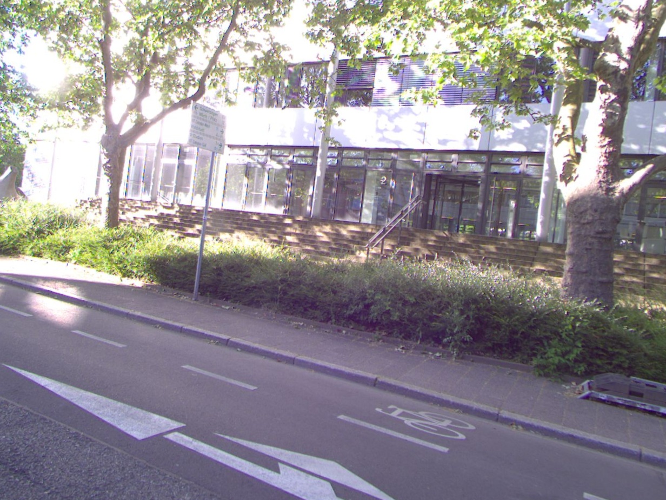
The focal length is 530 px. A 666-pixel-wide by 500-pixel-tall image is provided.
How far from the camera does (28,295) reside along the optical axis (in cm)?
890

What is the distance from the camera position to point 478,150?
68.3 feet

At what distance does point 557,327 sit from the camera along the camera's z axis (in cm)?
757

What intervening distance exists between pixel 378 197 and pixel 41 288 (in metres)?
16.4

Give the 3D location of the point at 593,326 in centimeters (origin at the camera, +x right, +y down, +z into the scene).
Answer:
(346, 97, 755)

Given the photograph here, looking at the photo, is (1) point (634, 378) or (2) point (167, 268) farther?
(2) point (167, 268)

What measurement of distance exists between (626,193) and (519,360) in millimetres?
2722

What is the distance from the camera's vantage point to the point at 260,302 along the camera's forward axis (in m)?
9.85

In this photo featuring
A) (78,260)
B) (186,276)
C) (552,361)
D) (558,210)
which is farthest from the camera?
(558,210)

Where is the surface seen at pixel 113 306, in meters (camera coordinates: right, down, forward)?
(-3.68, 0.91, 8.67)

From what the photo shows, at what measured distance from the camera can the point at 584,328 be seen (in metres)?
7.44

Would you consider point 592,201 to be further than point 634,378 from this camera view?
Yes

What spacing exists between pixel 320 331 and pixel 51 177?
75.7 feet

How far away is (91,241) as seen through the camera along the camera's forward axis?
38.4ft

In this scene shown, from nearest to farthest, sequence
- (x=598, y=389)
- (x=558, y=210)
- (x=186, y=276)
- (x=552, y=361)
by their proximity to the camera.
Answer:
(x=598, y=389) < (x=552, y=361) < (x=186, y=276) < (x=558, y=210)

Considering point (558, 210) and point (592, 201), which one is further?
point (558, 210)

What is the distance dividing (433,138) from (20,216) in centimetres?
1514

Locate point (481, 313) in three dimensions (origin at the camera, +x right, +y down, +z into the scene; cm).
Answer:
(213, 88, 800)

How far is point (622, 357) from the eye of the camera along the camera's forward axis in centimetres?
724

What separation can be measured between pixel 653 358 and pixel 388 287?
367cm

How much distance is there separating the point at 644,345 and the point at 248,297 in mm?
6066

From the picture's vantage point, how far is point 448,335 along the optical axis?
8.16m

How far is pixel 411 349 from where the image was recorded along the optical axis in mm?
8274
